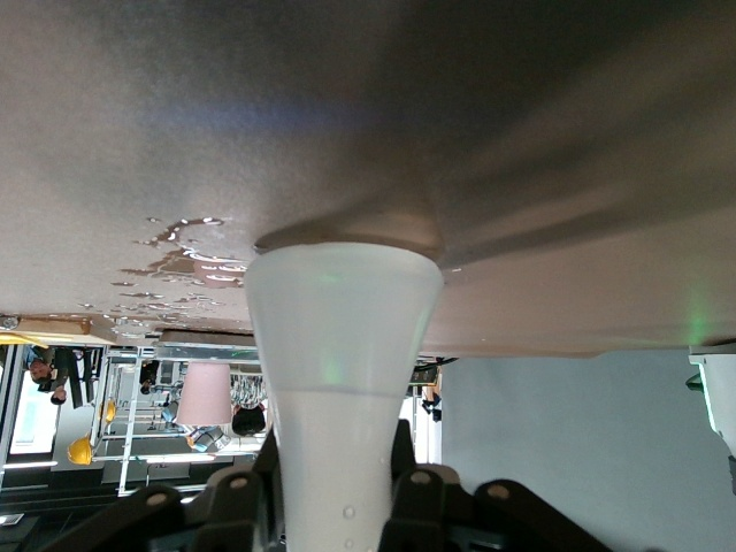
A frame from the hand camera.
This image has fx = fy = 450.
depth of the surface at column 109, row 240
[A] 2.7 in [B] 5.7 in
[B]
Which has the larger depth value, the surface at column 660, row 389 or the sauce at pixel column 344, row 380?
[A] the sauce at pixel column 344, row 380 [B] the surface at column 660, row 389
[B]
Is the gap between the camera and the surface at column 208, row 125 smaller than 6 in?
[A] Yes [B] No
[A]
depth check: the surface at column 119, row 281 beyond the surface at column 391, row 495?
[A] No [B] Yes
[B]
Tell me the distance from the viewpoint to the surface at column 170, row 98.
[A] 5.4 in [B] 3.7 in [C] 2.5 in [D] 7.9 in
[C]
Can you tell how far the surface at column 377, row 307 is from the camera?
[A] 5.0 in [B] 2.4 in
[A]
